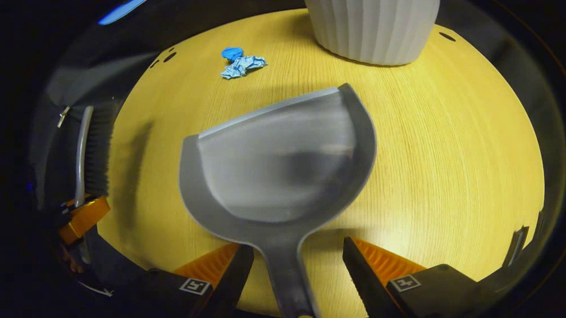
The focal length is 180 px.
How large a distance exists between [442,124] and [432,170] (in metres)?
0.071

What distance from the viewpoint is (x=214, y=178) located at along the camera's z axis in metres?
0.191

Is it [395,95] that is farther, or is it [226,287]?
[395,95]

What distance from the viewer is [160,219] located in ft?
0.654

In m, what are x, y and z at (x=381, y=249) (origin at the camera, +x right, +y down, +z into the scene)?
(0.072, 0.076, 0.103)

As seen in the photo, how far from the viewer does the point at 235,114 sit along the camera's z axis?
8.63 inches

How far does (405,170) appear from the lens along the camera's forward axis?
0.146 m

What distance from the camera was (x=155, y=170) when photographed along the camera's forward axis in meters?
0.228

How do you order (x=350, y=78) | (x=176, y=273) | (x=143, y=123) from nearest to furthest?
(x=176, y=273), (x=350, y=78), (x=143, y=123)

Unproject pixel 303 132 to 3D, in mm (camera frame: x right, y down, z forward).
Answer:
(21, -31, 181)

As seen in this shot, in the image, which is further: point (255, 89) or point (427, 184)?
point (255, 89)

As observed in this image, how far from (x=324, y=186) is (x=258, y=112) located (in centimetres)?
11.7

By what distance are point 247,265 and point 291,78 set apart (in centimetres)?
24.3

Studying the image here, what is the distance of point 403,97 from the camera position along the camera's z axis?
17.0 cm

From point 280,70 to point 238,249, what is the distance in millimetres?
249

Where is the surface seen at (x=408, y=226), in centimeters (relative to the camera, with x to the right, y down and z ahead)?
(11.7, 7.1, 12.7)

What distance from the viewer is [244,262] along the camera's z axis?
0.115 metres

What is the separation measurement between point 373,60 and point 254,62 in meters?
0.168

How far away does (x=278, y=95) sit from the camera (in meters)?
0.213

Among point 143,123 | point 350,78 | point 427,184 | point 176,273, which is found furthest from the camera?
point 143,123

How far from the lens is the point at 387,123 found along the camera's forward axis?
166 mm

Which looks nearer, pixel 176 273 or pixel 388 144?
pixel 176 273

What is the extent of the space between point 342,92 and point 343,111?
28 mm
